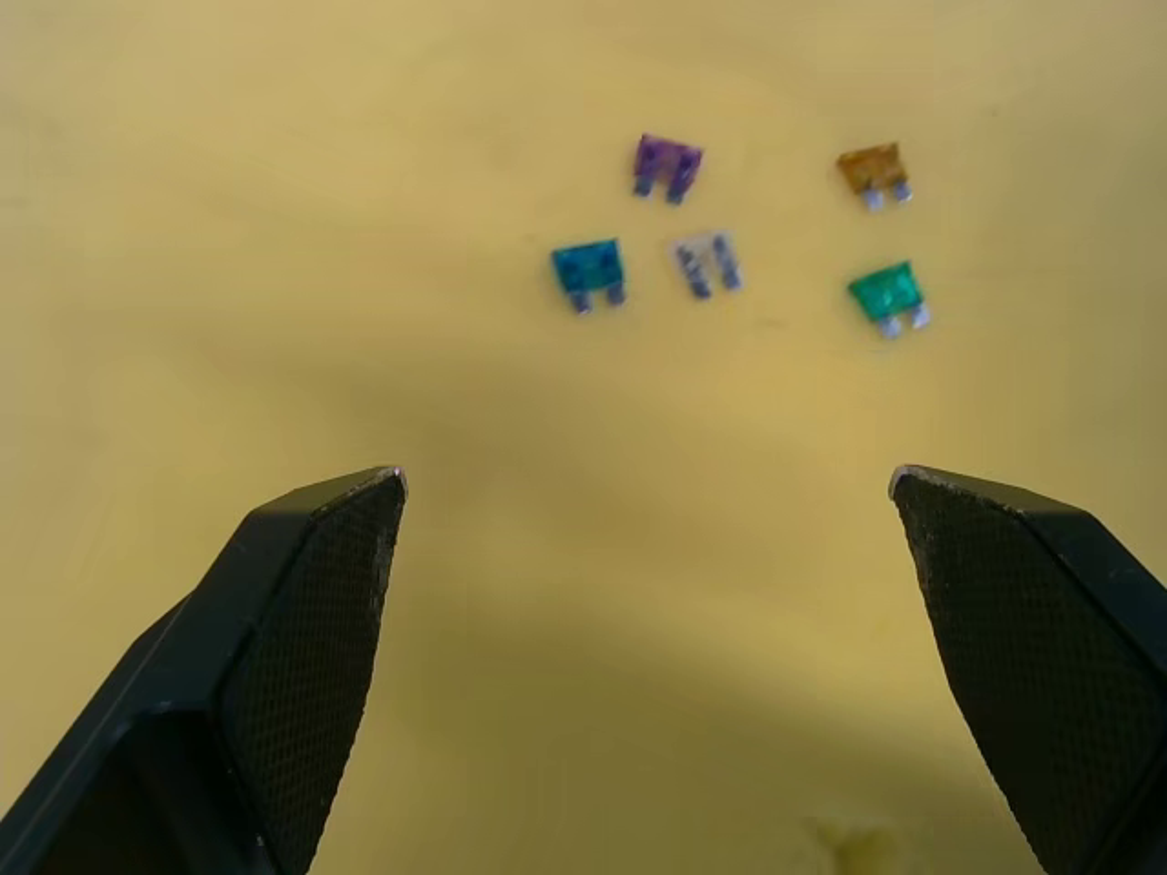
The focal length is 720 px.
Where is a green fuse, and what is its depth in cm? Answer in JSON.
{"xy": [888, 292], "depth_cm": 19.8}
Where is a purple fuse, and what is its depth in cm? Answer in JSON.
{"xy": [670, 159], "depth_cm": 21.0}
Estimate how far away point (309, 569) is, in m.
0.07
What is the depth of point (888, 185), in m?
0.21
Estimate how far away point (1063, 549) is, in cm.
6.9
